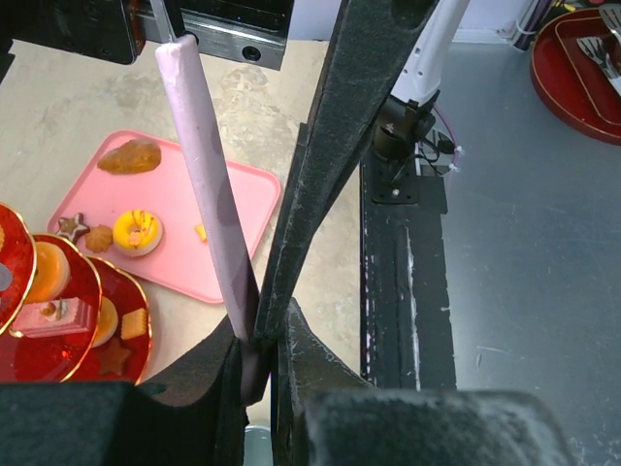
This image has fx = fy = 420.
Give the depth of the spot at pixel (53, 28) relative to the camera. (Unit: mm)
122 millimetres.
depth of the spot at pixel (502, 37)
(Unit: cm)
79.4 centimetres.
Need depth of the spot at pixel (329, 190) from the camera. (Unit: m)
0.090 metres.
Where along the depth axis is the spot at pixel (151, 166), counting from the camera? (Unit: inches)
25.4 inches.
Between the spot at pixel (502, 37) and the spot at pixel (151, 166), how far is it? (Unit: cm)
67.7 centimetres.
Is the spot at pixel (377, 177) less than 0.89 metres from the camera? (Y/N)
Y.
